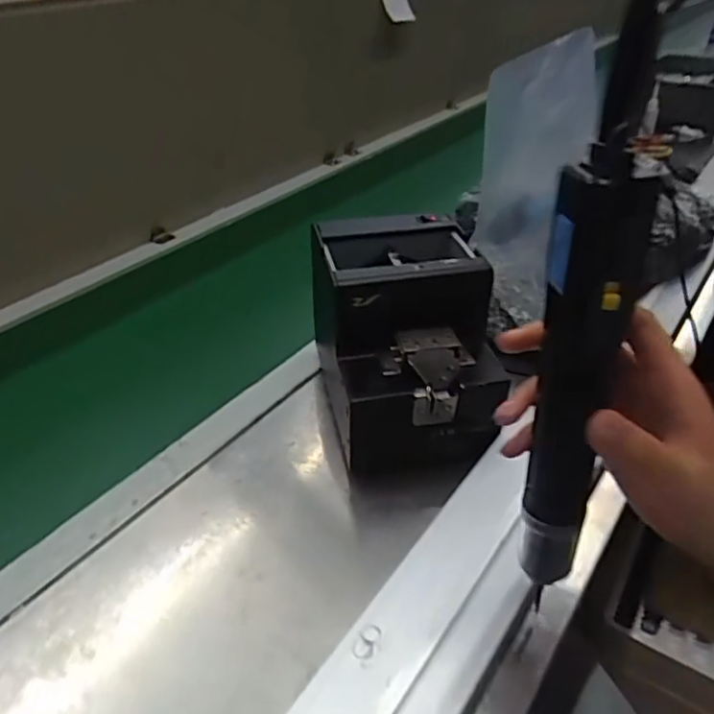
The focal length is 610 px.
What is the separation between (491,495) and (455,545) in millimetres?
52

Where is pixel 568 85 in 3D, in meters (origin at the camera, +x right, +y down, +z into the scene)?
(0.194, -0.249, 0.560)

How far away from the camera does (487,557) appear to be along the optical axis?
402mm

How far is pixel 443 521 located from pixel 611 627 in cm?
55.2

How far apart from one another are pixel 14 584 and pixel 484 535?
0.326 meters

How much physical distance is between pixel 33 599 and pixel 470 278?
38.7 cm

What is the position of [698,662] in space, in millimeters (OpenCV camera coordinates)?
(453, 406, 811)

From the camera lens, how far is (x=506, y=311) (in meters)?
0.608

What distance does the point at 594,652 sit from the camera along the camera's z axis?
84.1 centimetres

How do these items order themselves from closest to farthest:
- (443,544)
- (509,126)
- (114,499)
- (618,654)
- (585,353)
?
(585,353) → (443,544) → (114,499) → (509,126) → (618,654)

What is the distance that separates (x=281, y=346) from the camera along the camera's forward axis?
0.928m

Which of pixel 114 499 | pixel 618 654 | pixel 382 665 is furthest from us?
pixel 618 654

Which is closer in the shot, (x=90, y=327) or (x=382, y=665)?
(x=382, y=665)

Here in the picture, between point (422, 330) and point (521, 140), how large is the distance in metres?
0.304

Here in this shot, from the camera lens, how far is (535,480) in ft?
1.085

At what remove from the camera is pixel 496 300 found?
2.001 ft

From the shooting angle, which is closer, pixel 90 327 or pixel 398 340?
pixel 398 340

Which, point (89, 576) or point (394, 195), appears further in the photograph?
point (394, 195)

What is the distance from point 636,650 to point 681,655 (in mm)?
61

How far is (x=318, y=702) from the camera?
32.9 centimetres

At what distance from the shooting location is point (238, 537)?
0.446m

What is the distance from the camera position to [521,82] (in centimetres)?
53.9

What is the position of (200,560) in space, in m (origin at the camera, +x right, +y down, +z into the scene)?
(-0.110, 0.143, 0.428)
